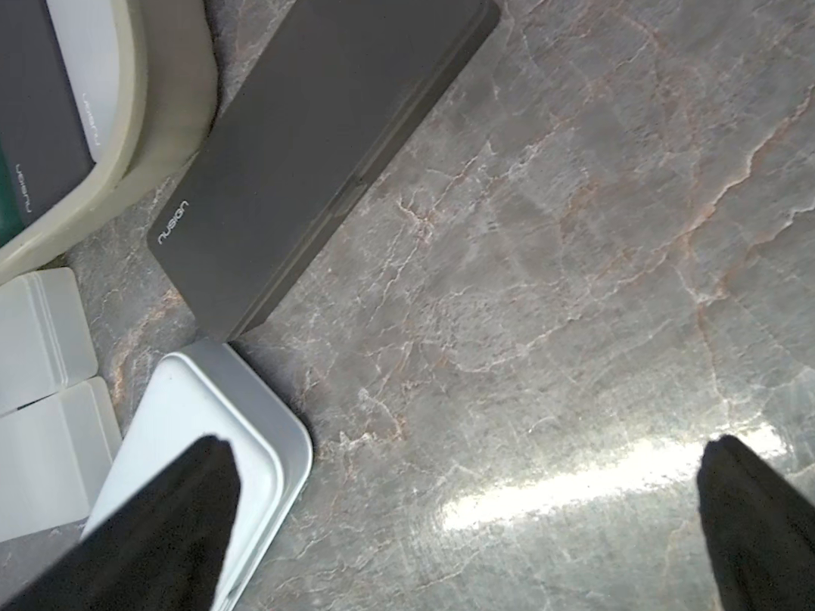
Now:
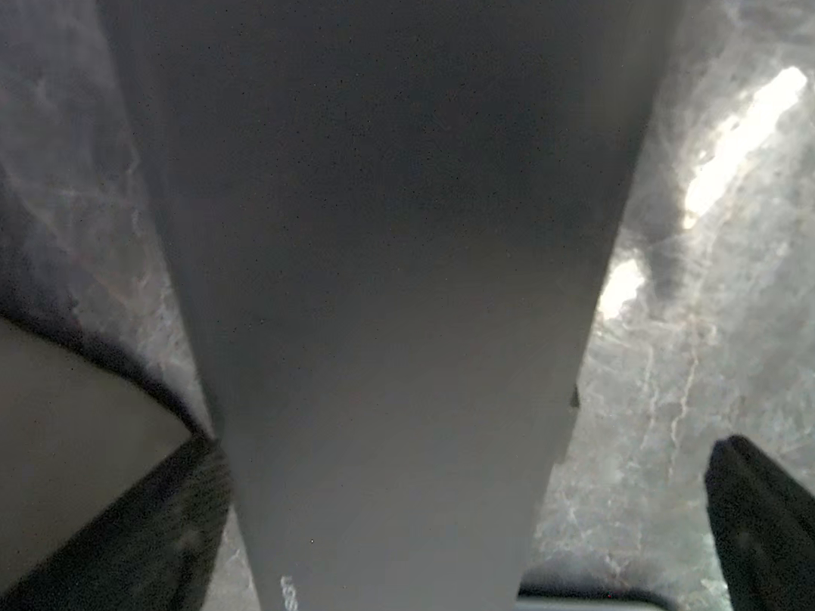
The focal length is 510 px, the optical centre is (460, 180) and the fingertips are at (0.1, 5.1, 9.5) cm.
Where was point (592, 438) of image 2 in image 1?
[351, 267]
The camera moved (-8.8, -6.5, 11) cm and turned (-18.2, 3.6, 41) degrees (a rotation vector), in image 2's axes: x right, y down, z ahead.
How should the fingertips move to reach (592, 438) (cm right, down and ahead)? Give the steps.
Same point in image 1: (351, 267)
Lens distortion: small
Without the rotation = (351, 267) rotated by (18.2, -3.6, -41) degrees = (351, 178)
Disparity in y = 178 - 438 = -260 px
Pixels from centre = 178 - 180 = -2 px
Depth = (focal length * move down - pixels from centre * move ahead) / disparity = (510 * (-6.5) - (-2) * 11) / (-260) = (-3315 - (-22)) / (-260) = -3293 / (-260) = 12.7 cm
Right of the camera ≈ 3.3 cm
Down from the camera ≈ 6.0 cm
From the fingertips = (right, down, depth) - fingertips = (3.3, 6.0, 12.7) - (0.1, 5.1, 9.5) = (3.2, 0.9, 3.2) cm
If I closed now, would that point be between the fingertips? no
